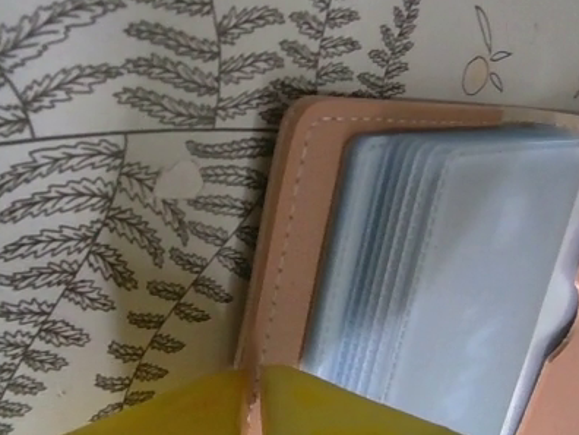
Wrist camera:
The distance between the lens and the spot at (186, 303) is 9 centimeters.
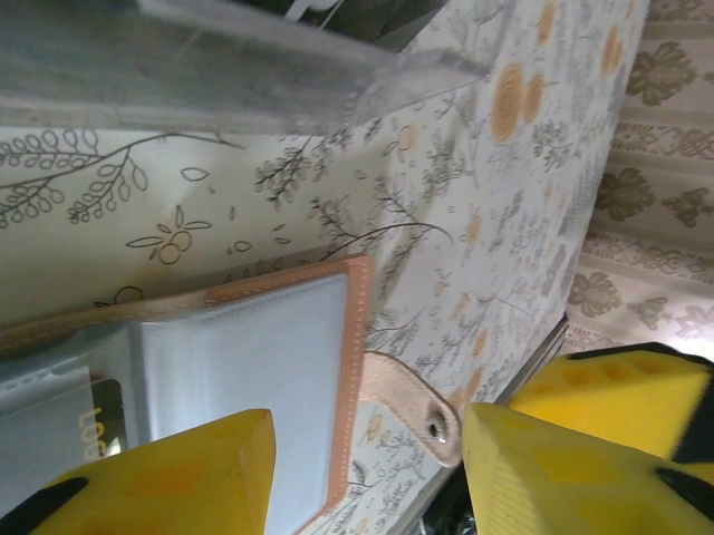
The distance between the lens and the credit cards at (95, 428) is 8 centimeters.
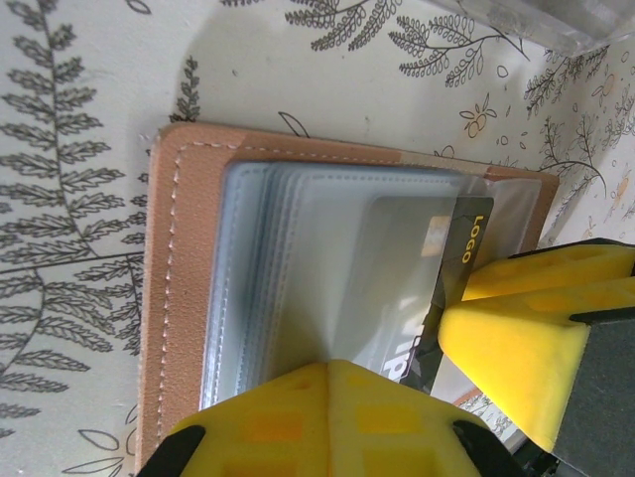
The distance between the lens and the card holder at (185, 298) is 7 centimeters.
